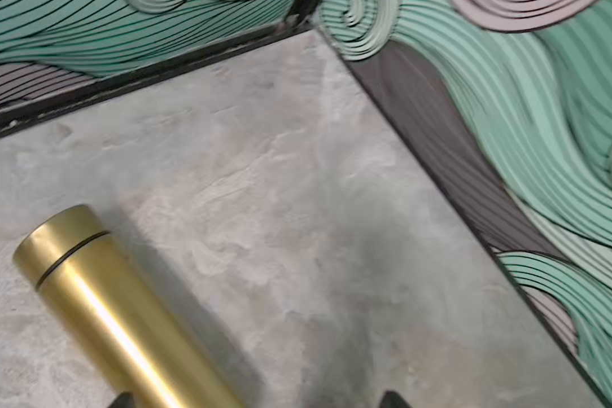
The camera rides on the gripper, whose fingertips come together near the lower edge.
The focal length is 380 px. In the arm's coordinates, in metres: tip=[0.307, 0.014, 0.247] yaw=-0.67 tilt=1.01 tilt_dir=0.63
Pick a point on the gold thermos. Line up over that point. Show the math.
Gold thermos: pixel (144, 354)
Going straight down, the gripper lands at: (132, 404)
Offset right in the image ~ -0.004 m
Offset up in the image ~ 0.028 m
Image right, in the arm's axes = (cos(yaw), sin(yaw)) = (cos(-0.67), sin(-0.67)) = (0.784, -0.621)
Image up, in the arm's axes = (-sin(yaw), cos(yaw)) = (0.621, 0.784)
Move = offset right * image right + offset up * image up = -0.004 * (0.784, -0.621) + 0.028 * (0.621, 0.784) = (0.014, 0.024) m
Goal = tip + move = (0.307, 0.014) + (0.014, 0.024) = (0.321, 0.038) m
Length of the move = sqrt(0.014**2 + 0.024**2) = 0.028 m
Lined up before moving (within 0.02 m)? 0.028 >= 0.02, so no
